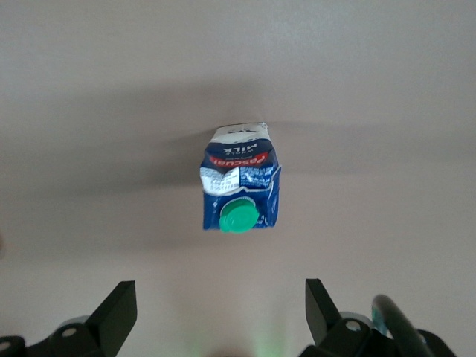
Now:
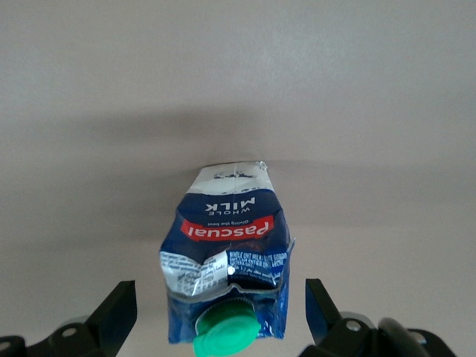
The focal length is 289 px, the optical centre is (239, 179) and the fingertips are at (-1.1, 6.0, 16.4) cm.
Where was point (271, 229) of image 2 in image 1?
[265, 159]
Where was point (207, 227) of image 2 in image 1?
[225, 160]
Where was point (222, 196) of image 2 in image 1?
[234, 144]
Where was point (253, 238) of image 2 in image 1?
[254, 164]
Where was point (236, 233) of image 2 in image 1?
[244, 162]
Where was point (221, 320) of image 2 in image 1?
[236, 206]
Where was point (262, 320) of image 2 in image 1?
[260, 214]
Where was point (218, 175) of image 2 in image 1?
[230, 131]
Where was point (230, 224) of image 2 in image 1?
[240, 158]
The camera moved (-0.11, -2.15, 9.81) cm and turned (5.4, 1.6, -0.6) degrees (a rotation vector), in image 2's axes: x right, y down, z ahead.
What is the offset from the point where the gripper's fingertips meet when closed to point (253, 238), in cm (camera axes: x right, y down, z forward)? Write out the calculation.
In image 1: (254, 164)
Lens distortion: small
Without the rotation = (254, 164) rotated by (-5.4, -1.6, 0.6) degrees = (246, 191)
Disparity in y = 191 - 238 = -47 px
Pixels from centre = 191 - 179 = 12 px
Depth = (focal length · move down - pixels from centre · move ahead) / disparity = (289 · (-2.15) - 12 · 9.81) / (-47) = (-621.35 - 117.72) / (-47) = -739.07 / (-47) = 15.7 cm
Right of the camera = (x - centre x) · depth / focal length = (253 - 239) · 15.7 / 289 = 0.8 cm
Down from the camera = (y - centre y) · depth / focal length = (238 - 179) · 15.7 / 289 = 3.2 cm
Offset = (right, down, depth) - fingertips = (0.8, 3.2, 15.7) - (-1.1, 6.0, 16.4) = (1.9, -2.8, -0.7) cm
Would the fingertips close on that exact spot? no
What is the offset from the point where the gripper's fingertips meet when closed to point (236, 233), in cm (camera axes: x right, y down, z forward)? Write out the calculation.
In image 1: (244, 162)
Lens distortion: small
Without the rotation = (244, 162) rotated by (-5.4, -1.6, 0.6) degrees = (236, 189)
Disparity in y = 189 - 233 = -44 px
Pixels from centre = 189 - 179 = 10 px
Depth = (focal length · move down - pixels from centre · move ahead) / disparity = (289 · (-2.15) - 10 · 9.81) / (-44) = (-621.35 - 98.1) / (-44) = -719.45 / (-44) = 16.4 cm
Right of the camera = (x - centre x) · depth / focal length = (236 - 239) · 16.4 / 289 = -0.2 cm
Down from the camera = (y - centre y) · depth / focal length = (233 - 179) · 16.4 / 289 = 3.1 cm
Offset = (right, down, depth) - fingertips = (-0.2, 3.1, 16.4) - (-1.1, 6.0, 16.4) = (0.9, -2.9, 0.0) cm
Would the fingertips close on that exact spot? no
